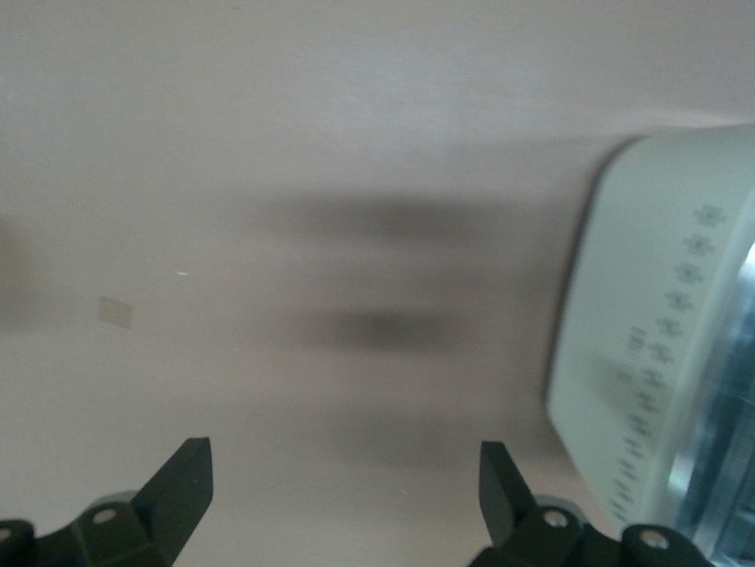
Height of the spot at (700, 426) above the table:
176 millimeters
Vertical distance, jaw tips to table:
210 millimeters
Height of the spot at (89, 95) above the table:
0 millimeters
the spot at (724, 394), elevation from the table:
180 millimeters
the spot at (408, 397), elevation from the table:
0 millimeters
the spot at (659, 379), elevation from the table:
148 millimeters
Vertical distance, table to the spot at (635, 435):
142 millimeters
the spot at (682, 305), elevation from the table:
147 millimeters
